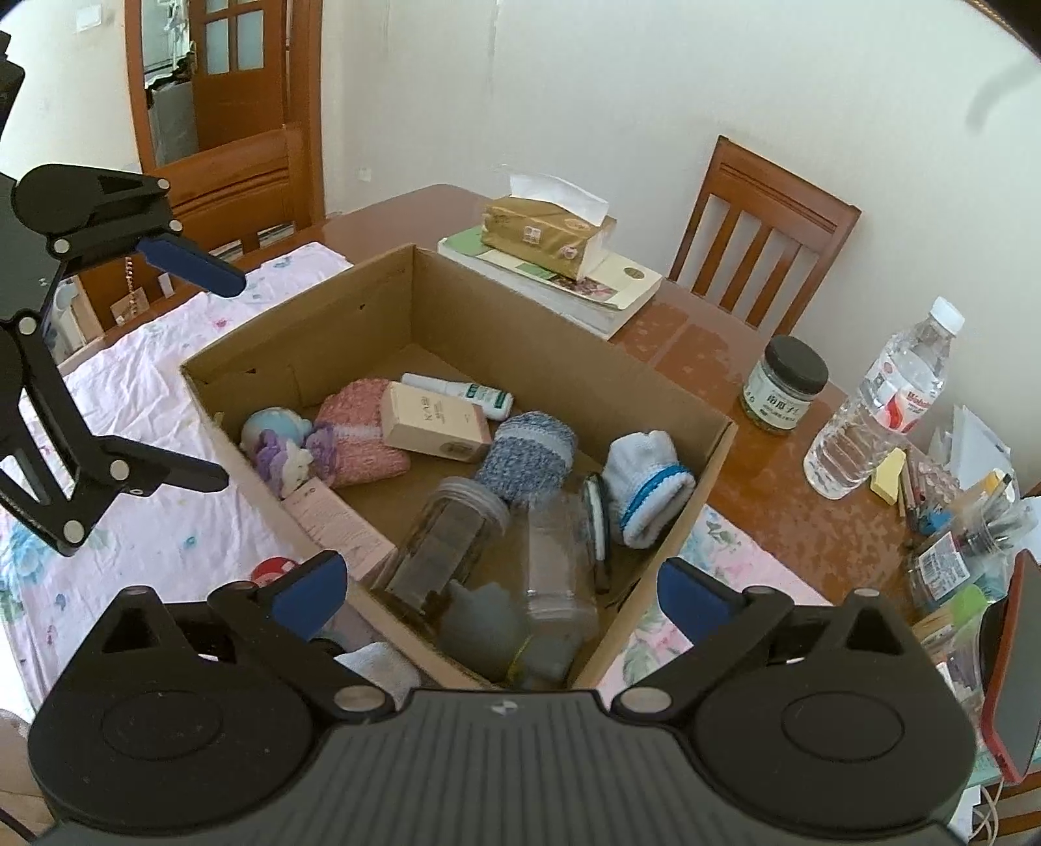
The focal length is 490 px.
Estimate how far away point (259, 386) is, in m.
0.315
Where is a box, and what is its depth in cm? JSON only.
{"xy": [540, 233], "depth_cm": 49.5}
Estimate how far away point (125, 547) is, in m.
0.272
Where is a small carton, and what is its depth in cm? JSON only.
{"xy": [421, 421], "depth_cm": 32.2}
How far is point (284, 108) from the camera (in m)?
1.581
